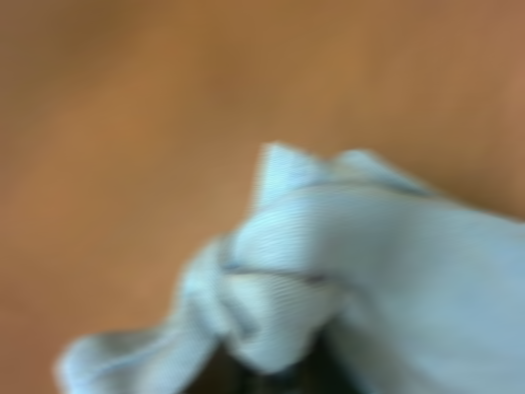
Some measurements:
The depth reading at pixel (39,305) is 0.251 meters.
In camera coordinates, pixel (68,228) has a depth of 0.255 meters.
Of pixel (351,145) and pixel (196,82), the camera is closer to pixel (351,145).
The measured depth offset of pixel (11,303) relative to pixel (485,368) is 0.092 meters.
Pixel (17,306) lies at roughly 0.256 meters from the camera.
